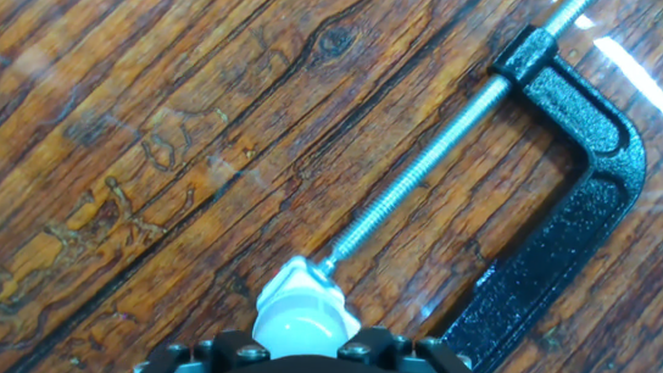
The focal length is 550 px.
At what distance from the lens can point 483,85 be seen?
1.178 ft

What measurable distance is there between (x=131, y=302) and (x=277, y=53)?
0.636 ft

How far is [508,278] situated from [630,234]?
3.69 inches

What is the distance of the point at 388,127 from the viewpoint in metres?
0.375

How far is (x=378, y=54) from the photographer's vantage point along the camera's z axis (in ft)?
1.227

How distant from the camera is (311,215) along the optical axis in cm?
37.2

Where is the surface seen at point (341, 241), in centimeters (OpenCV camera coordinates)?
(0.7, 3.6, 35.3)

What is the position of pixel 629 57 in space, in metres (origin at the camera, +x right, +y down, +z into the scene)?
(0.203, -0.088, 0.384)

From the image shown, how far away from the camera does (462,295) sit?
374mm

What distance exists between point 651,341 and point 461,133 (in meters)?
0.197

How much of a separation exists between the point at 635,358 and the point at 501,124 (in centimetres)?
18.5

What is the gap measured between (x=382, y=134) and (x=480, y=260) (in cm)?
10.9

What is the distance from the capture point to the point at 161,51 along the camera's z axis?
36.5 centimetres

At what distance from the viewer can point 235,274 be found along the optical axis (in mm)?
370

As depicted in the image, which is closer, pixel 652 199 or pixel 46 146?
pixel 46 146

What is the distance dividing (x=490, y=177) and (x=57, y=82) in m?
0.297

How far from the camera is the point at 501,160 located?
0.379m

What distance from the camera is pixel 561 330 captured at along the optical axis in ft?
1.254

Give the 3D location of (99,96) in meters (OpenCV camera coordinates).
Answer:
(-0.155, -0.060, 0.364)
